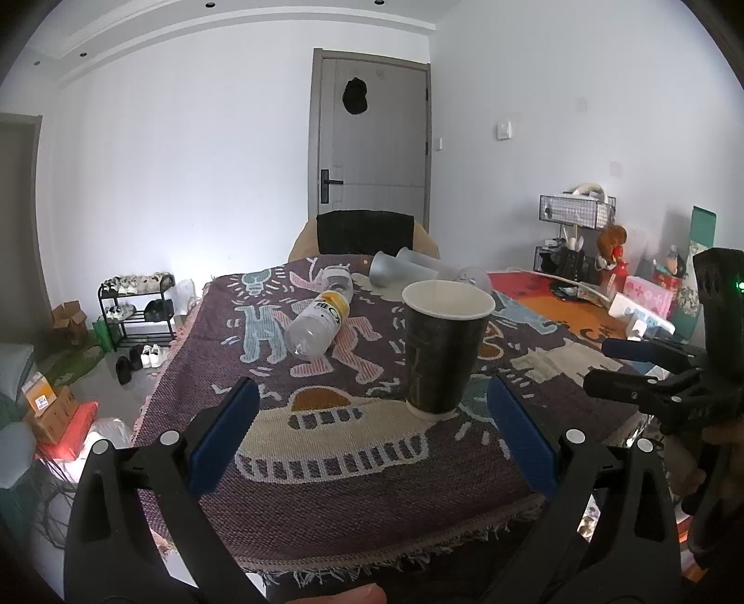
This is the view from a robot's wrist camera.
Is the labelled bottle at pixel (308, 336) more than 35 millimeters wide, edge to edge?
Yes.

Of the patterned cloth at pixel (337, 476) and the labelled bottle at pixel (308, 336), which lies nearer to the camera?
The patterned cloth.

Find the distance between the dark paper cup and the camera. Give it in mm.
239 millimeters.

